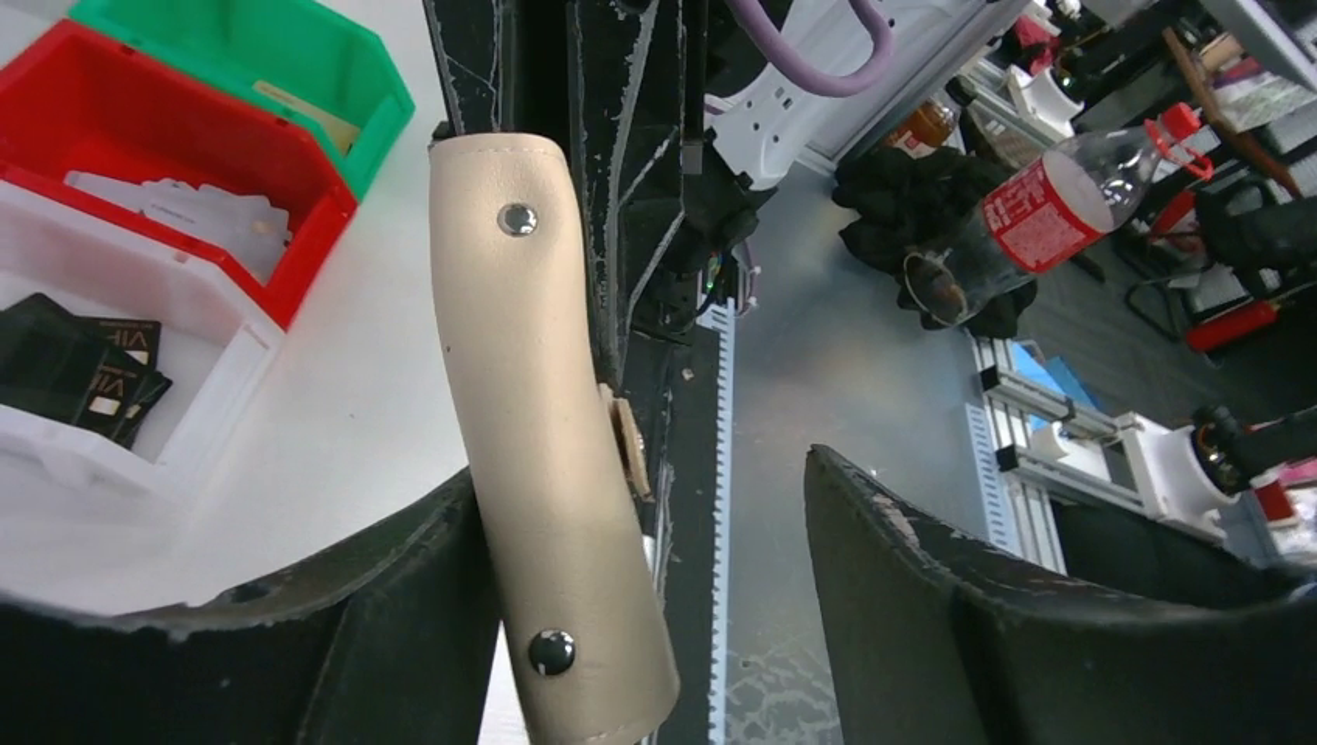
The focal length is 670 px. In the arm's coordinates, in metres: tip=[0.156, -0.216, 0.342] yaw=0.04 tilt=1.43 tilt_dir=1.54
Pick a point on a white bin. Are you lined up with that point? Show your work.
White bin: at (75, 480)
Where the gripper would land if it went straight down: (412, 655)
Offset right in the image ≈ -0.190 m
Offset up in the image ≈ 0.075 m
Image right, in the arm's axes = (cos(yaw), sin(yaw)) = (cos(0.04), sin(0.04)) = (0.999, 0.040)
Image up, in the arm's axes = (-sin(yaw), cos(yaw)) = (-0.040, 0.999)
Move = offset right · image right + offset up · image up = -0.190 · (0.999, 0.040) + 0.075 · (-0.040, 0.999) = (-0.193, 0.067) m
New position = tip + move = (0.156, -0.216) + (-0.193, 0.067) = (-0.037, -0.149) m
Distance to move = √((-0.193)² + 0.067²) = 0.204 m
Lined up (within 0.02 m)? 0.204 ≥ 0.02, so no
